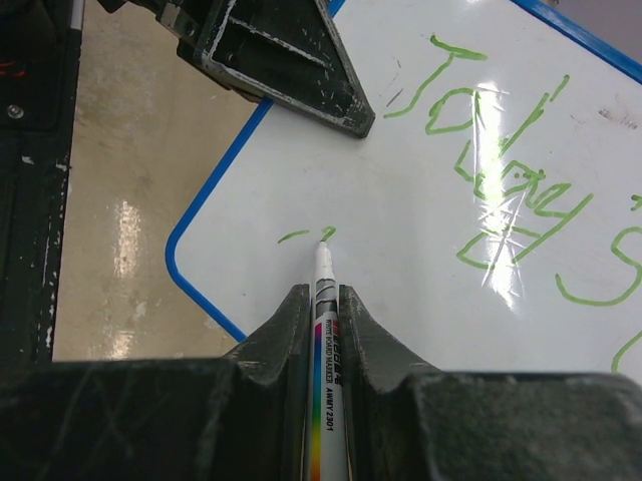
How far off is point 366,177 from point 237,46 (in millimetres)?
86

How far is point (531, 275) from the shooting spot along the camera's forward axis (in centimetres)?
17.7

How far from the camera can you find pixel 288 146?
0.200 m

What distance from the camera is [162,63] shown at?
1.499 feet

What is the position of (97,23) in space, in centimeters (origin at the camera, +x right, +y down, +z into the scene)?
(-26.7, -25.8, 45.0)

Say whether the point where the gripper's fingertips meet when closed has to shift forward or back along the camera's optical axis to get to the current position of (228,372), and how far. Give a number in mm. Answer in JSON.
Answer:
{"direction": "back", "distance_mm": 115}

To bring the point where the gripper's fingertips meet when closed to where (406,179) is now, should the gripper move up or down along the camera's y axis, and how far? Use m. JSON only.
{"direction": "up", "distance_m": 0.050}

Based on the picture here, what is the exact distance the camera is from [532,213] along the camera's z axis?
177 millimetres

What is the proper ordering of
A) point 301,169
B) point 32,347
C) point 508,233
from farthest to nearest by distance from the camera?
point 32,347 > point 301,169 > point 508,233

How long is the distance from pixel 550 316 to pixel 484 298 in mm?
30

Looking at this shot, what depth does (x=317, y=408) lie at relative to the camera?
9.7cm

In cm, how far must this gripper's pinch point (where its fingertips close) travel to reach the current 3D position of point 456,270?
6.9

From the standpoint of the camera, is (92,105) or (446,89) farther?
(92,105)

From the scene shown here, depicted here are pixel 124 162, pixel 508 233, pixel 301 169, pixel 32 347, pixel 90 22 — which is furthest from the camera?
pixel 90 22

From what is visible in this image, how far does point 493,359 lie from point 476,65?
0.135 m

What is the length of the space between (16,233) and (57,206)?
4.2 centimetres

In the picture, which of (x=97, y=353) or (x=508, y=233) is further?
(x=97, y=353)

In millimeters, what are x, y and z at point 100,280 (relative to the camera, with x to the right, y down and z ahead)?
(-222, 32, 381)

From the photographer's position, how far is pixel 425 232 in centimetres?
18.5

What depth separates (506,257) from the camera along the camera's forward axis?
0.179m

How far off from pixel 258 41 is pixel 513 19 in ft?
0.386

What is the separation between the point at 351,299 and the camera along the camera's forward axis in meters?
0.127

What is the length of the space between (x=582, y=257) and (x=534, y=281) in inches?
0.92

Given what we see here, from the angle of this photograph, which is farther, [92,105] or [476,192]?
[92,105]

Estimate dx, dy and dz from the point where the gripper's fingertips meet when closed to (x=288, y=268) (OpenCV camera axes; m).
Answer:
(-0.019, -0.007, 0.053)

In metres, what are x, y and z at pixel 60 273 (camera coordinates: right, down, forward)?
(-0.257, 0.025, 0.374)

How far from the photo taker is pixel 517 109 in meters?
0.178
